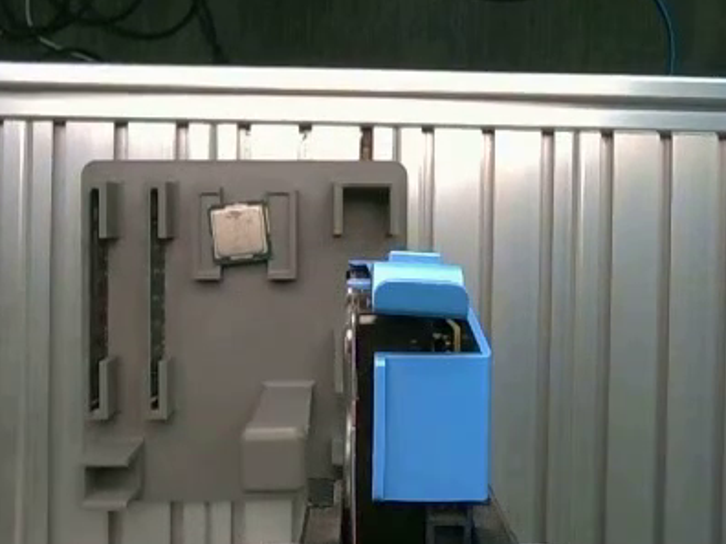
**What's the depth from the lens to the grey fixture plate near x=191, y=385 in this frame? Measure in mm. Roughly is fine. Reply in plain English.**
I'd say 467mm.

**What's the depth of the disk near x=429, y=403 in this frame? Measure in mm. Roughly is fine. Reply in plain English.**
I'd say 118mm.

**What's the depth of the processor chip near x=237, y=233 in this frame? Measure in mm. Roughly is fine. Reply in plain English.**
I'd say 451mm.

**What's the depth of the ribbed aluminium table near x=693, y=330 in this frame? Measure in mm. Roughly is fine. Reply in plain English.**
I'd say 487mm.

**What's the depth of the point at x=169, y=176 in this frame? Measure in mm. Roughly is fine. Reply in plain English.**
I'd say 456mm.

